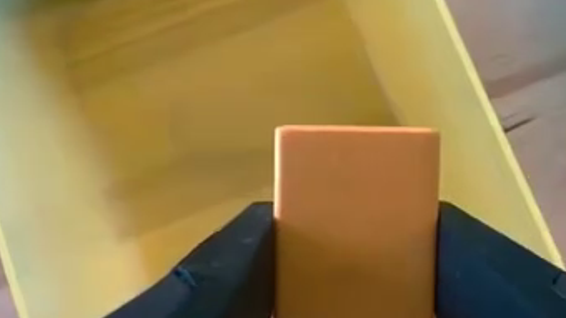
(1) The orange block near <355, 215> is how far from the camera? I need it in cm. Leave out the unit.
Solution: 9.5
(2) From where this photo was taken, how far away is the surface at <317, 117>? I need it in cm. Leave out the unit.
Solution: 19.8
(3) Please compare the surface at <340, 235> and the surface at <54, 2> and say which is nearer to the camera.
Solution: surface at <340, 235>
(4) Estimate the real-world distance between the orange block near <355, 215> and the surface at <2, 74>. I need it in cm. Leave out the unit.
Solution: 12.8
(5) Does the surface at <328, 104> appear deeper in the image than the surface at <2, 74>?
Solution: yes
(6) Checking: how far is the surface at <64, 0> from my camera right now? I need it in cm. Leave out the unit.
Solution: 20.1
(7) Depth estimate for the surface at <162, 119>, please. I need it in cm. Leave out the unit.
Solution: 20.1
